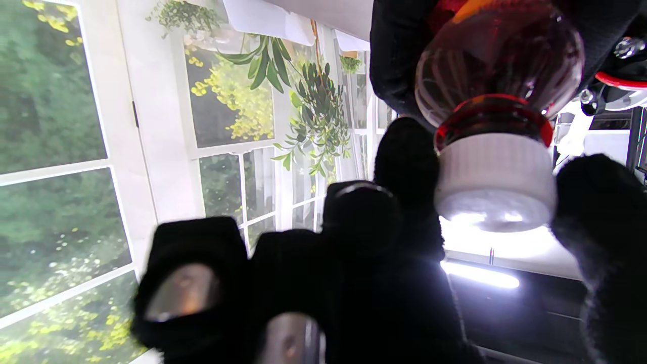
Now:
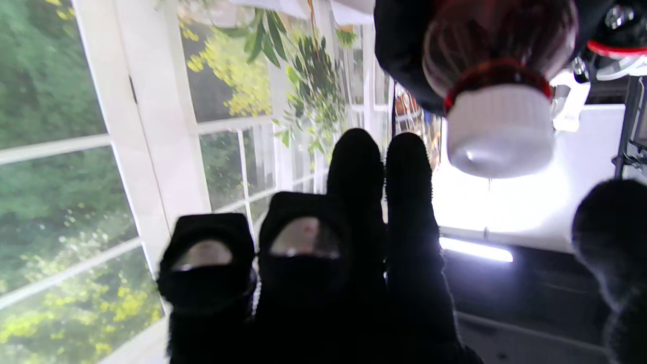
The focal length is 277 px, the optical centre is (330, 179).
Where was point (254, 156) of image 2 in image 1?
[254, 180]
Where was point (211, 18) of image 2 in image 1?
[216, 46]
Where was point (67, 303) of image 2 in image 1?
[52, 331]
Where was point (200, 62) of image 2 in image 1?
[204, 88]
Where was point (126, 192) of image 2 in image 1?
[121, 217]
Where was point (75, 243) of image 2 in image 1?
[65, 269]
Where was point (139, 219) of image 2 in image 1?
[133, 244]
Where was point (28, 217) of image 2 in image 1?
[19, 242]
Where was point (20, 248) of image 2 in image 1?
[9, 274]
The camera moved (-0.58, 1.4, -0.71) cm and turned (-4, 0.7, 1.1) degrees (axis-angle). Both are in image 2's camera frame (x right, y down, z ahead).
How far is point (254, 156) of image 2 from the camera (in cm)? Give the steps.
Match in image 1: (254, 180)
Lens distortion: small
With the camera's turn undone = (254, 180) rotated by (4, -0.7, -1.1) degrees = (250, 162)
Parallax in y = 162 - 156 = 6 px, too small to triangulate
Depth ≈ 62.9 cm
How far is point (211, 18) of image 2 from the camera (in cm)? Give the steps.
Match in image 1: (216, 46)
Lens distortion: small
With the camera's turn undone = (216, 46) rotated by (4, -0.7, -1.1) degrees = (205, 23)
Parallax in x = 205 - 211 = -6 px, too small to triangulate
Depth ≈ 48.6 cm
